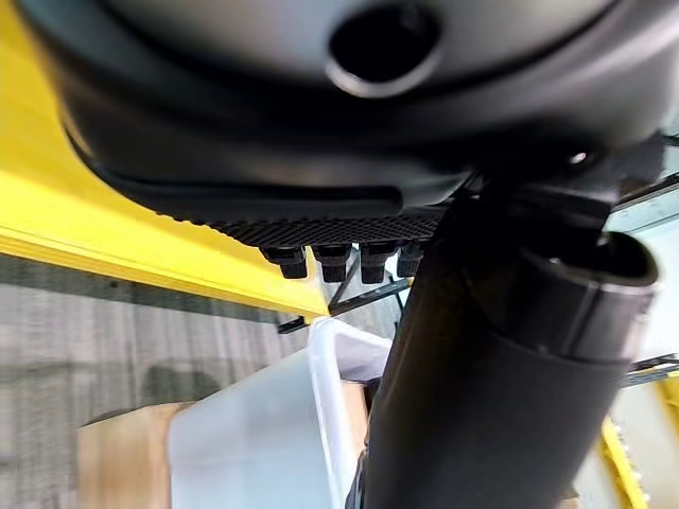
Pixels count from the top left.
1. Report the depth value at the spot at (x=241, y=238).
8.6 cm
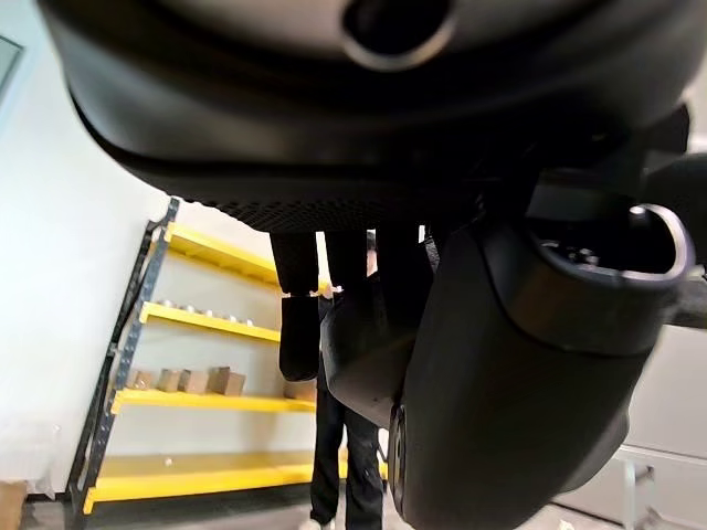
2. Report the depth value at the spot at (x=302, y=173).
6.3 cm
